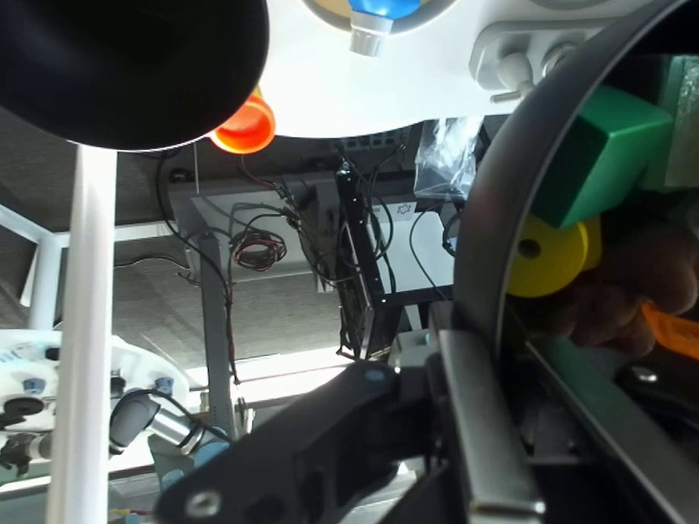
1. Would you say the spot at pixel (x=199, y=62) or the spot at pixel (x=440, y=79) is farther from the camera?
The spot at pixel (x=440, y=79) is further away.
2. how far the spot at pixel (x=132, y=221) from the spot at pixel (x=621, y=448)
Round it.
About 226cm apart.
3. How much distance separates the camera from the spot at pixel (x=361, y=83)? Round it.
46cm.
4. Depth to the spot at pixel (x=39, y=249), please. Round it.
About 217cm.
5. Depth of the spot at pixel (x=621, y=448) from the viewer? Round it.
Close to 9cm.
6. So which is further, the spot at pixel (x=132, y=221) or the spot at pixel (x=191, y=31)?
The farther one is the spot at pixel (x=132, y=221).
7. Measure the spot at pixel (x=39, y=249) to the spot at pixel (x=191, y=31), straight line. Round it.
I'd say 213cm.
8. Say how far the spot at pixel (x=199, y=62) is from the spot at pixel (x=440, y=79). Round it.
Roughly 21cm.
